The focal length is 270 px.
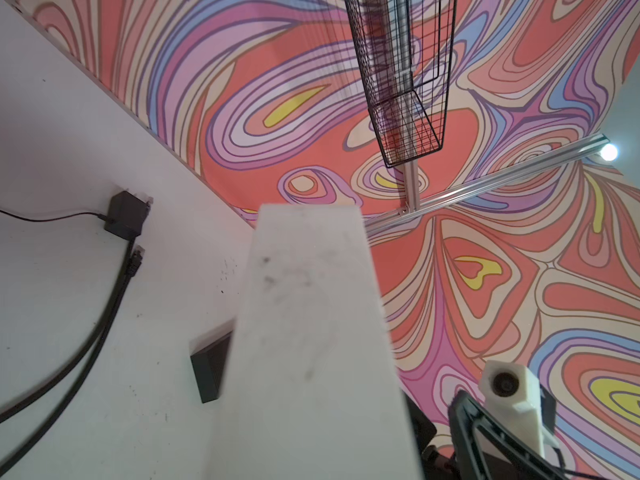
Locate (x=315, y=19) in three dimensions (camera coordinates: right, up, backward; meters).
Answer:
(-0.009, 0.332, -0.426)

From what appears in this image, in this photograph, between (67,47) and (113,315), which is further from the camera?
(67,47)

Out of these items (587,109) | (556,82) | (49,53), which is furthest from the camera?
(587,109)

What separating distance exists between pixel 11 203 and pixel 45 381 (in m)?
0.16

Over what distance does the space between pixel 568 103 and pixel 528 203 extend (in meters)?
0.23

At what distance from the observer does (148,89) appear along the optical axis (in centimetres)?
44.0

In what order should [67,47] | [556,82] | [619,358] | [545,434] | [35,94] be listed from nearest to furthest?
[545,434], [35,94], [67,47], [619,358], [556,82]

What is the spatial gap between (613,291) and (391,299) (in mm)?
470

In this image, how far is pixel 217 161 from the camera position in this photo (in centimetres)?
58.8

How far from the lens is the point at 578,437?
0.55 m

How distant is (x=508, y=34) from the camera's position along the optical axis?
51.7 centimetres

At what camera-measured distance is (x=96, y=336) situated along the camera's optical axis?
278 mm

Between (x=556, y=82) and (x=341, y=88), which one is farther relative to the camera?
(x=556, y=82)

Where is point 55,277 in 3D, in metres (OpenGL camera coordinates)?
(-0.272, -0.036, -0.262)

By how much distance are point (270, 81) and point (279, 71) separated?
2.3cm

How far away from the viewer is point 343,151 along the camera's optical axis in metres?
0.65

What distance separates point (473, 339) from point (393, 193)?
0.41 m

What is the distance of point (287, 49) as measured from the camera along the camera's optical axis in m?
0.45

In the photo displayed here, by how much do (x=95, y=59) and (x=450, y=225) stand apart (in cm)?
87.4

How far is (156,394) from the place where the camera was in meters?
0.33

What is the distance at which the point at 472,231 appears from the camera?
788 millimetres

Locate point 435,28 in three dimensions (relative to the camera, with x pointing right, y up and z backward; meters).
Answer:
(0.198, 0.344, -0.472)

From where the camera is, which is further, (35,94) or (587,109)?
(587,109)
